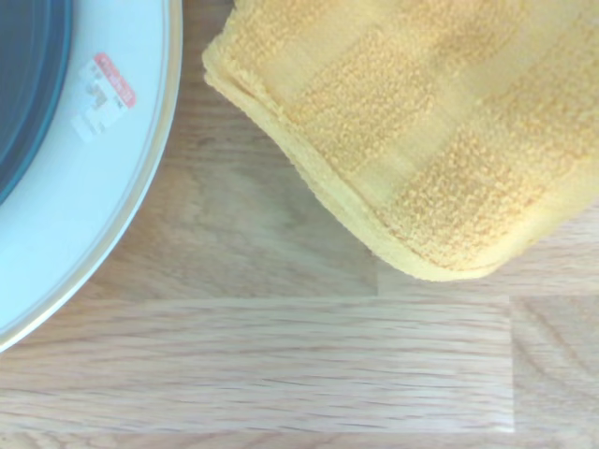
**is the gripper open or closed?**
can't tell, it's not in view

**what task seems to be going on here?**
it's not clear, but it may involve handling the cloth on the wooden surface.

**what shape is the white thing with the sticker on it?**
it looks round, with a curved rim.

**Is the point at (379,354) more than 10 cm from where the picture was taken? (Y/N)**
Y

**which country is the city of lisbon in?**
portugal

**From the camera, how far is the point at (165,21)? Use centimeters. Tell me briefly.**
Somewhere near 20 cm.

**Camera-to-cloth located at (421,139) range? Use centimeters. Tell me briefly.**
It's roughly 17 cm from the lens.

